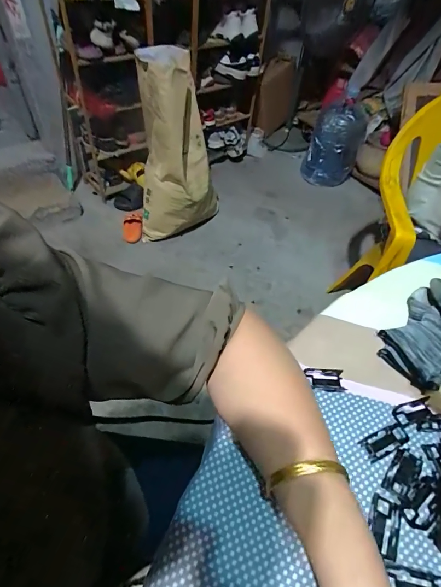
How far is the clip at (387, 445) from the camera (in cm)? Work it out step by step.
Endpoints: (367, 453), (404, 429)
True size ~ 3.8 cm
Size in pixels = sqrt((404 - 367)**2 + (453 - 429)**2) = 44 px
Focal length ~ 330 px
Distance from the camera = focal length * true size / size in pixels = 330 * 3.8 / 44 = 28.5 cm
